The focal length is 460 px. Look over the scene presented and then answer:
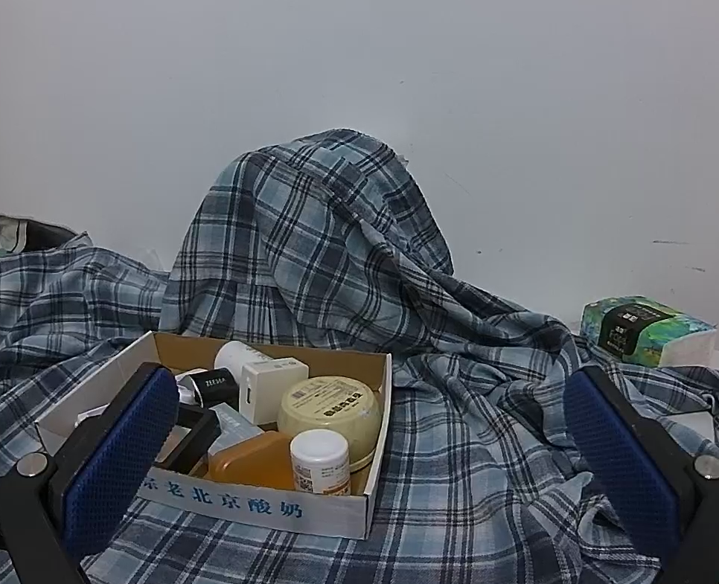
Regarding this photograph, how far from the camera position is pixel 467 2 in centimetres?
45.8

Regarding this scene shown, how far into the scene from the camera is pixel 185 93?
21.31 inches

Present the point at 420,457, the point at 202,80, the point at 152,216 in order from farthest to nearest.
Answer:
the point at 152,216
the point at 202,80
the point at 420,457

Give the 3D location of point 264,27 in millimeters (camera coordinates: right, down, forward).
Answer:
(-123, -331, 501)

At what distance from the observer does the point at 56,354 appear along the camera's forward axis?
0.39 meters

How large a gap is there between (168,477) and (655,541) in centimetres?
26.0

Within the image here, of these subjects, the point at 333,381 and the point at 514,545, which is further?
the point at 333,381

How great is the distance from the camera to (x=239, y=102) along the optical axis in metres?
0.54

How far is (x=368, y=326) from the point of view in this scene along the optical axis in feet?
1.42

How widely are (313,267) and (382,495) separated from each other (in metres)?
0.21

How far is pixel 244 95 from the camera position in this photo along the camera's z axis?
0.53m

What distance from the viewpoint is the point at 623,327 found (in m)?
0.42

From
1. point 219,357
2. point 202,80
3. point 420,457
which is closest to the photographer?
point 420,457

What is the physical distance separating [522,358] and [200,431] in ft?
0.86

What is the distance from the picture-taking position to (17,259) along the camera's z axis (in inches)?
17.47

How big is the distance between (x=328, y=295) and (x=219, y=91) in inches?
12.76

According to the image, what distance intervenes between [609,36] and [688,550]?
59.1 cm

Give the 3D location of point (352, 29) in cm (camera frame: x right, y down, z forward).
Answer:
(-1.0, -31.5, 48.8)

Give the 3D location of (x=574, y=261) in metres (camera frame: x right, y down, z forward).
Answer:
(0.274, -0.033, 0.537)

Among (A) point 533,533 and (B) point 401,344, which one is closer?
(A) point 533,533

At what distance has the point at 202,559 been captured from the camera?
223 mm

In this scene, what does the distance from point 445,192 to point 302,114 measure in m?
0.20

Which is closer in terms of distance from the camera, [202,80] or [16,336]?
[16,336]
